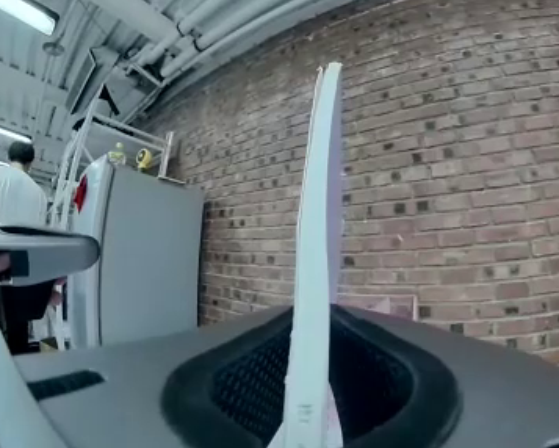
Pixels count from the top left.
| pixel <486, 299> distance from viewpoint | 56.6 centimetres |
| pixel <240, 185> distance from viewpoint | 123.6 centimetres |
| pixel <155, 205> distance from viewpoint | 106.2 centimetres |
| pixel <404, 2> distance from viewpoint | 76.3 centimetres |
| pixel <443, 174> distance from viewpoint | 66.8 centimetres |
| pixel <138, 102> distance from viewpoint | 205.3 centimetres |
